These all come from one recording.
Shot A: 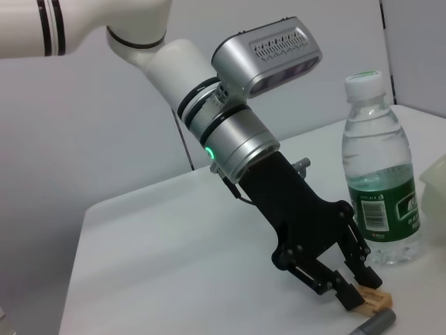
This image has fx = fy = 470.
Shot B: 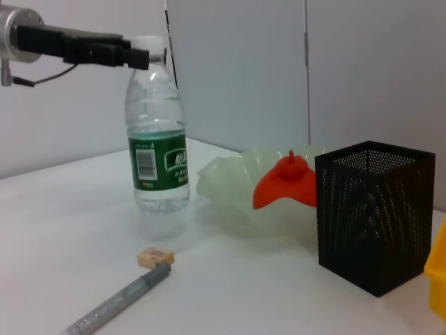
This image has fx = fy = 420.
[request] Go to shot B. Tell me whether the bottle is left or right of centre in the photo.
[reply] left
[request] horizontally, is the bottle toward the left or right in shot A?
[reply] right
